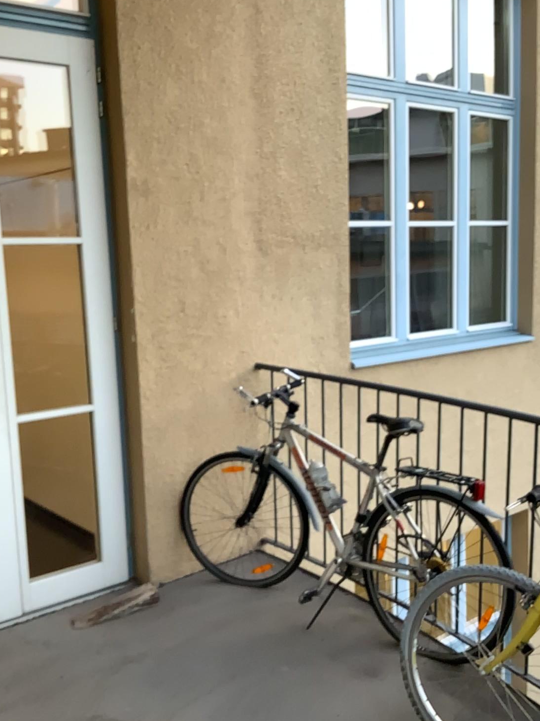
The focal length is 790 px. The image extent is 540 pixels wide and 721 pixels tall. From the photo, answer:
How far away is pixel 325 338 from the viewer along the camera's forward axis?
4469mm

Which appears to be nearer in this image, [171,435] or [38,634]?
[38,634]

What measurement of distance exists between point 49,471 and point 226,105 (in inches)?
88.1

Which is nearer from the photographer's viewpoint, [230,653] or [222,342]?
[230,653]

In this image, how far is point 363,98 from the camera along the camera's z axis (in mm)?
4782

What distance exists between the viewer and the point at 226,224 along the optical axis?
13.2ft

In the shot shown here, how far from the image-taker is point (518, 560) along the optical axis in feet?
8.40

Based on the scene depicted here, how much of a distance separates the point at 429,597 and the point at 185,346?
1.82 m

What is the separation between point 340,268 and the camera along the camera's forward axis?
14.7 ft

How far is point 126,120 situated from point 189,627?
2.28 m

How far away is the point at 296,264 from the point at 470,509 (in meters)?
1.86

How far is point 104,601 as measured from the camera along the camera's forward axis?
12.3 feet

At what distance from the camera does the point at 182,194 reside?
12.7 ft

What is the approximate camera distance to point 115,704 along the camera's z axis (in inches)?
114

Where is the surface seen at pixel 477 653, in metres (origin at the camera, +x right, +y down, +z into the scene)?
(0.66, 0.93, 2.51)

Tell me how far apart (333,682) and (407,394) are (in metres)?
1.13

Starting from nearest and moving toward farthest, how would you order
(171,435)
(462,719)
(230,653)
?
(462,719), (230,653), (171,435)

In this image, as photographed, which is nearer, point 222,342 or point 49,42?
point 49,42

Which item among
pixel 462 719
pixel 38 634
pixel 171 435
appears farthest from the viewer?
pixel 171 435

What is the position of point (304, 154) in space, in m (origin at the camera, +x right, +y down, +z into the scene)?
(0.18, -1.12, 4.29)

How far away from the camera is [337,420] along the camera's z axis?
14.0ft

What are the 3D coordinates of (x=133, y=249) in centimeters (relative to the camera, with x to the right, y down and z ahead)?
(-63, -51, 372)

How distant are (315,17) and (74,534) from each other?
10.0 ft
